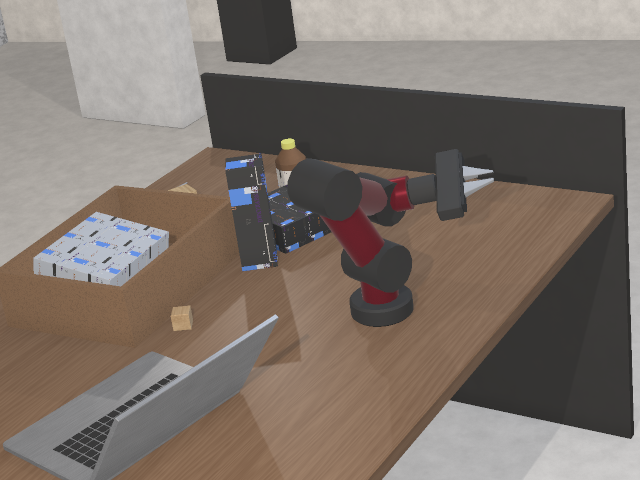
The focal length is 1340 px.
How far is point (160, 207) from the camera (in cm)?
279.0
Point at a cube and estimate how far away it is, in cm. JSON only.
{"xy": [181, 318], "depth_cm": 246.7}
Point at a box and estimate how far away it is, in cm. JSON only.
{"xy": [251, 212], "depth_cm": 261.1}
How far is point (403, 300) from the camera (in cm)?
240.3
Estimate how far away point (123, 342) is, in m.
2.45
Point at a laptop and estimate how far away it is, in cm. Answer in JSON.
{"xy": [144, 425], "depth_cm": 200.3}
